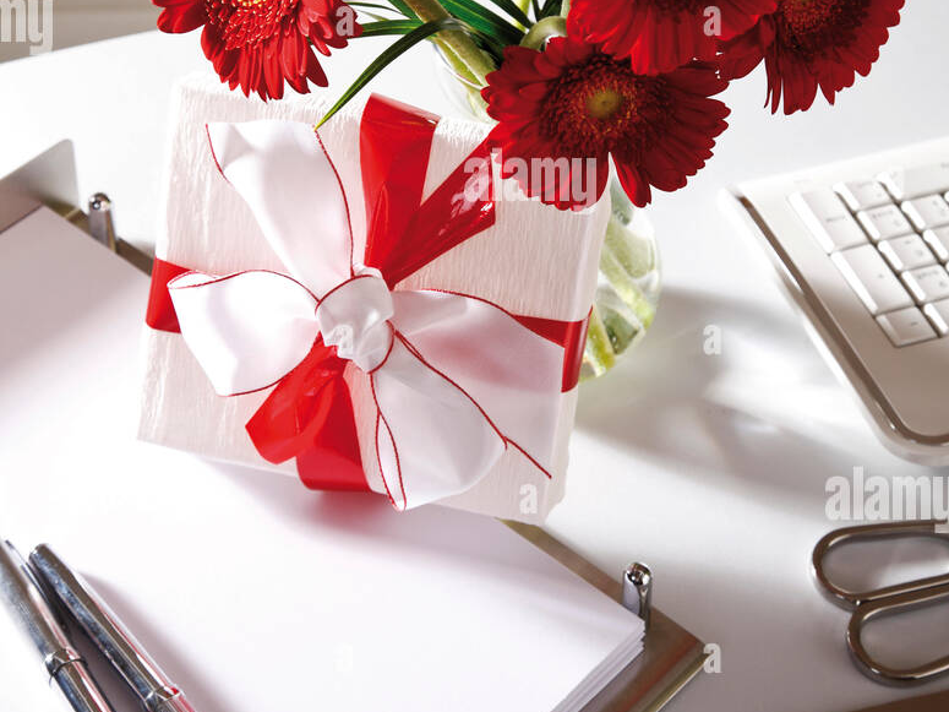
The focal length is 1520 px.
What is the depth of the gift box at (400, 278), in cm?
63.8
